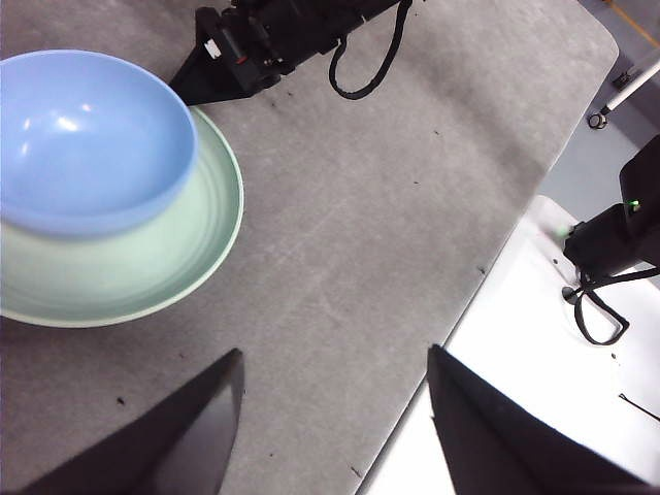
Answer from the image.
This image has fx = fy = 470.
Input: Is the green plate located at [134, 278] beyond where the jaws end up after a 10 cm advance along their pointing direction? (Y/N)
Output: Y
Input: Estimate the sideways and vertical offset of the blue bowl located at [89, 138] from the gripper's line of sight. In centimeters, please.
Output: 16.2 cm to the left, 3.1 cm up
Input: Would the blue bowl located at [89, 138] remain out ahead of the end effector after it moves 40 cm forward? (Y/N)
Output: N
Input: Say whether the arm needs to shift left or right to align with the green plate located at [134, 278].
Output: left
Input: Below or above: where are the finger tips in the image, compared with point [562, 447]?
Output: above
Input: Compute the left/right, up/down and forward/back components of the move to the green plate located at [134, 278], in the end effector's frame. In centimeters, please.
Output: 12.9 cm to the left, 5.1 cm down, 16.6 cm forward
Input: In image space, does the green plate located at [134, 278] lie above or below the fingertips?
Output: above
